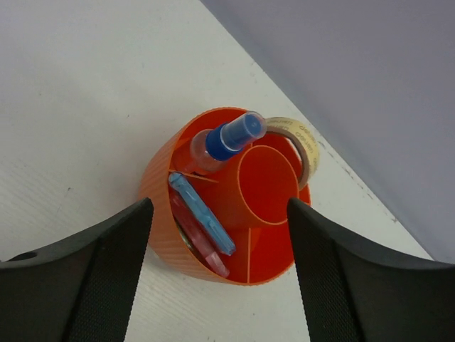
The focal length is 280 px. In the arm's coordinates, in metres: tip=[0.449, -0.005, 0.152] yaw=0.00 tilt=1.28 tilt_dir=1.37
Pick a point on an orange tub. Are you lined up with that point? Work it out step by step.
Orange tub: at (167, 246)
Where the gripper would land if lowered straight down: (175, 233)
Gap right in the picture ≈ 0.006 m, ignoring height (the point only appears left of the landing spot because of the viewpoint)
Gap up in the picture ≈ -0.005 m
Picture right, in the arm's axes = (cos(yaw), sin(yaw)) = (cos(0.00), sin(0.00)) = (1.000, 0.000)
Picture up, in the arm's axes = (-sin(yaw), cos(yaw)) = (0.000, 1.000)
Move = gap right · picture right + gap up · picture up = 0.006 · (1.000, 0.000) + (-0.005) · (0.000, 1.000) = (0.006, -0.005) m
New position = tip + move = (0.449, -0.005) + (0.006, -0.005) = (0.455, -0.010) m
Length of the move = √(0.006² + (-0.005)²) = 0.008 m
Lined up (within 0.02 m)? 0.008 < 0.02, so yes
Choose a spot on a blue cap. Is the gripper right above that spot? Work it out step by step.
Blue cap: at (222, 141)
Where the gripper would land if lowered straight down: (175, 233)
Gap right in the picture ≈ 0.007 m
Gap up in the picture ≈ 0.052 m
Picture right, in the arm's axes = (cos(yaw), sin(yaw)) = (cos(0.00), sin(0.00)) = (1.000, 0.000)
Picture up, in the arm's axes = (-sin(yaw), cos(yaw)) = (0.000, 1.000)
Move = gap right · picture right + gap up · picture up = 0.007 · (1.000, 0.000) + 0.052 · (0.000, 1.000) = (0.007, 0.052) m
New position = tip + move = (0.449, -0.005) + (0.007, 0.052) = (0.456, 0.047) m
Length of the move = √(0.007² + 0.052²) = 0.052 m
Lined up (within 0.02 m)? 0.052 ≥ 0.02, so no
